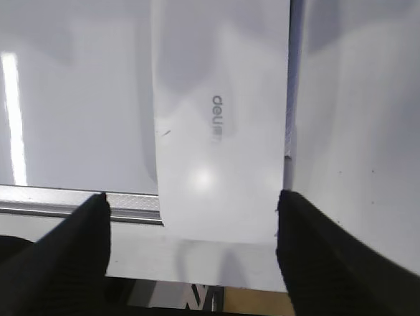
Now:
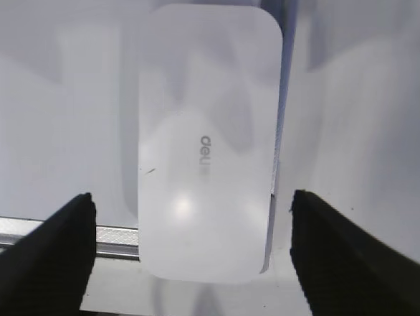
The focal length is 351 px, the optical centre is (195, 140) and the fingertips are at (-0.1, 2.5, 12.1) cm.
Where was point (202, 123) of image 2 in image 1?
[213, 84]
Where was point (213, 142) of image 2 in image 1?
[225, 102]
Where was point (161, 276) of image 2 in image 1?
[185, 237]
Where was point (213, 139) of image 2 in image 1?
[224, 99]
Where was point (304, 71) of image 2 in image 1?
[316, 48]
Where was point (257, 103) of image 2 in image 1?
[267, 63]
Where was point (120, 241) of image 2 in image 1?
[144, 207]
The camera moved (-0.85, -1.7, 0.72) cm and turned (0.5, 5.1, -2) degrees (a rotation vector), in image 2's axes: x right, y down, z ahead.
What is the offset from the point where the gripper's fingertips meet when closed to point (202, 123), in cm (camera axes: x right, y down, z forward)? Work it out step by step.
In image 1: (213, 84)
Lens distortion: small
Corrected for the turn = (213, 84) rotated by (-0.5, -5.1, 2) degrees = (184, 87)
Disparity in y = 87 - 123 = -36 px
Pixels from centre = 87 - 140 = -53 px
Depth = (focal length × move down - pixels from centre × move ahead) / disparity = (351 × (-1.7) - (-53) × 0.72) / (-36) = (-596.7 - (-38.16)) / (-36) = -558.54 / (-36) = 15.5 cm
Right of the camera = (x - centre x) × depth / focal length = (202 - 195) × 15.5 / 351 = 0.3 cm
Down from the camera = (y - centre y) × depth / focal length = (123 - 140) × 15.5 / 351 = -0.8 cm
Offset = (right, down, depth) - fingertips = (0.3, -0.8, 15.5) - (-0.1, 2.5, 12.1) = (0.4, -3.3, 3.4) cm
Between the fingers? no
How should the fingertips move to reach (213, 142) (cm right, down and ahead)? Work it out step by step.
In image 1: (225, 102)
Lens distortion: small
Corrected for the turn = (225, 102) rotated by (-0.5, -5.1, 2) degrees = (195, 106)
Disparity in y = 106 - 142 = -36 px
Pixels from centre = 106 - 140 = -34 px
Depth = (focal length × move down - pixels from centre × move ahead) / disparity = (351 × (-1.7) - (-34) × 0.72) / (-36) = (-596.7 - (-24.48)) / (-36) = -572.22 / (-36) = 15.9 cm
Right of the camera = (x - centre x) × depth / focal length = (213 - 195) × 15.9 / 351 = 0.8 cm
Down from the camera = (y - centre y) × depth / focal length = (142 - 140) × 15.9 / 351 = 0.1 cm
Offset = (right, down, depth) - fingertips = (0.8, 0.1, 15.9) - (-0.1, 2.5, 12.1) = (0.9, -2.4, 3.8) cm
Between the fingers? no
